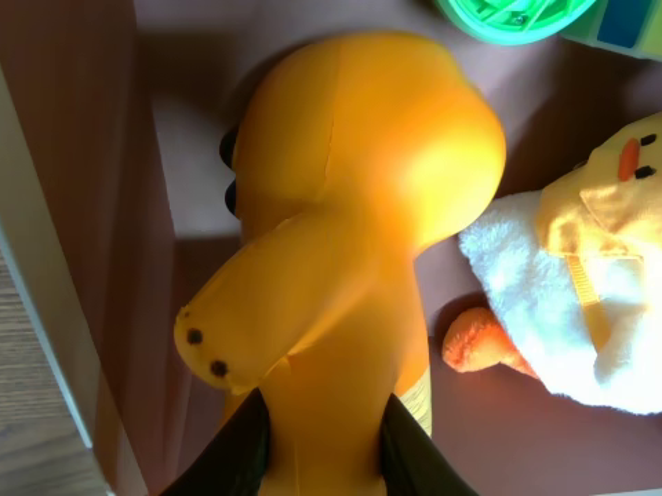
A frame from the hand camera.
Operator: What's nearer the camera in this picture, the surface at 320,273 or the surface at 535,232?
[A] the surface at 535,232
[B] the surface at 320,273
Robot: [B] the surface at 320,273
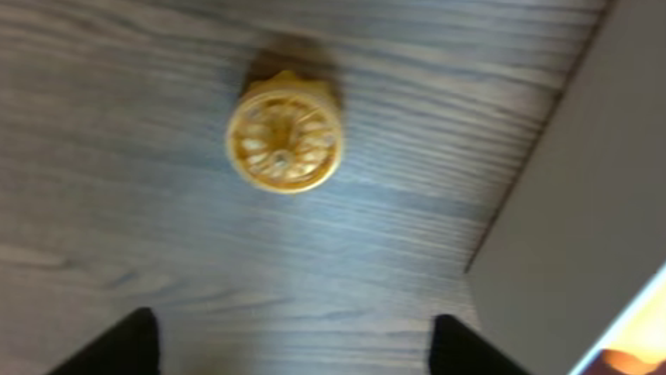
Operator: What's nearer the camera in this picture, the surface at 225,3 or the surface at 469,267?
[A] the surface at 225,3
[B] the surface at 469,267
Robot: [A] the surface at 225,3
